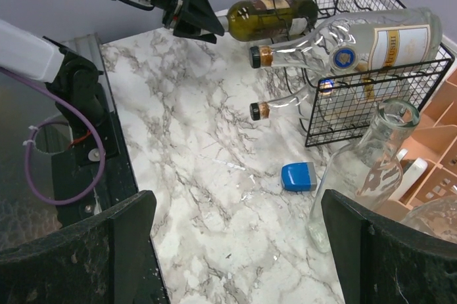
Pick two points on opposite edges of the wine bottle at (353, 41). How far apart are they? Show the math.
Physical size ≈ 25.3 cm
Endpoints: (250, 56), (441, 29)
Size in the image = √((441 - 250)² + (56 - 29)²) = 193 px
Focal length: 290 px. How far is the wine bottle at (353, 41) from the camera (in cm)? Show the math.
Depth = focal length × physical size / size in the image = 290 × 25.3 / 193 = 38.0 cm
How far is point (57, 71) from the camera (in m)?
0.41
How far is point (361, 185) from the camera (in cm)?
25.5
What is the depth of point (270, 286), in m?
0.38
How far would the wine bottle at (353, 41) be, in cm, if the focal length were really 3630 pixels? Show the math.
Depth = focal length × physical size / size in the image = 3630 × 25.3 / 193 = 475.8 cm
